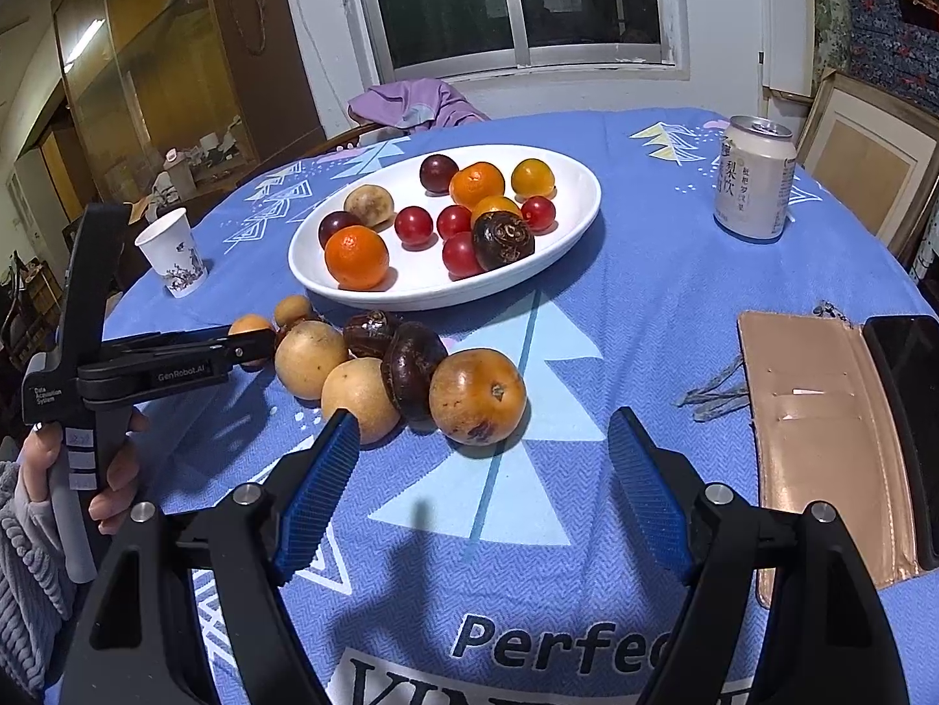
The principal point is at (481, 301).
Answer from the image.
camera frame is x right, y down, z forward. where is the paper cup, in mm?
(-334, -67, 318)
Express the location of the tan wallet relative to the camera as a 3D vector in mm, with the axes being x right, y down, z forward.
(156, 44, 151)
